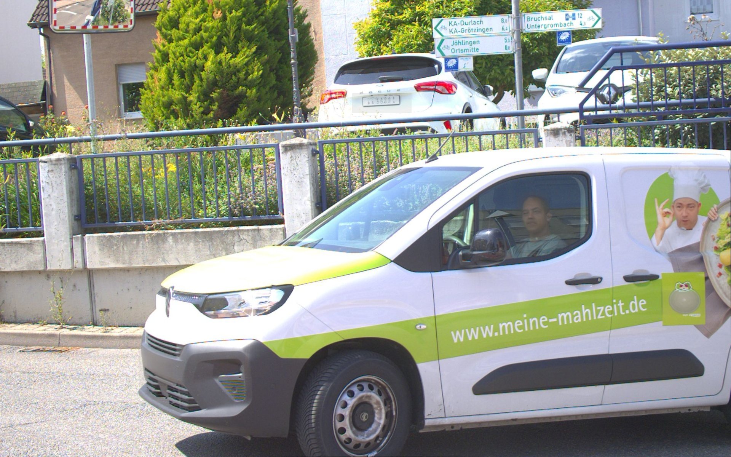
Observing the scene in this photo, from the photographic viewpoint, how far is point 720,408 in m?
7.71

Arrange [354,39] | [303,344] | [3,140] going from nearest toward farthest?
[303,344]
[3,140]
[354,39]

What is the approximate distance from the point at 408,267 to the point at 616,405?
1.51 metres

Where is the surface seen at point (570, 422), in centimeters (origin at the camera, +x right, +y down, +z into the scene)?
(118, 112, 740)

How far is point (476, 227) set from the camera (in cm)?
719

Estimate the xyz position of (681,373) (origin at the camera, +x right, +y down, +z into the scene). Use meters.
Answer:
(1.85, 0.86, 7.60)

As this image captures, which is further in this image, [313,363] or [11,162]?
[11,162]

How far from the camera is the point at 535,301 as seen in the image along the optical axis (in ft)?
23.8

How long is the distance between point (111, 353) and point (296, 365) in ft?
20.5

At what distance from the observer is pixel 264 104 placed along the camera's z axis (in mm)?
28567

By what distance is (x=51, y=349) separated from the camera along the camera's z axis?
12929 mm

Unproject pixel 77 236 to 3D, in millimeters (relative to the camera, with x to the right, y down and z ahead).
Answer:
(-2921, 128, 13337)

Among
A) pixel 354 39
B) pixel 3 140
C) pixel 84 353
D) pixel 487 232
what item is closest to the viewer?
pixel 487 232

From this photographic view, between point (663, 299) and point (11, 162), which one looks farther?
point (11, 162)

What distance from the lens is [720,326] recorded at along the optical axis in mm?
7670

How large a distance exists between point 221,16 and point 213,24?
0.25 meters

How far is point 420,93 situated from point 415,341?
8452 millimetres

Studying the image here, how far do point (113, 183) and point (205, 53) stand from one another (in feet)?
50.7

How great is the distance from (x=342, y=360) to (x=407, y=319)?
1.39 ft

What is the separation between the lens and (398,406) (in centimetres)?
692

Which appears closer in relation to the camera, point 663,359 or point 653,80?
point 663,359

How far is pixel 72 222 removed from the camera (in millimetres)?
13319

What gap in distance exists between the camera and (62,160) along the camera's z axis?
1328 cm
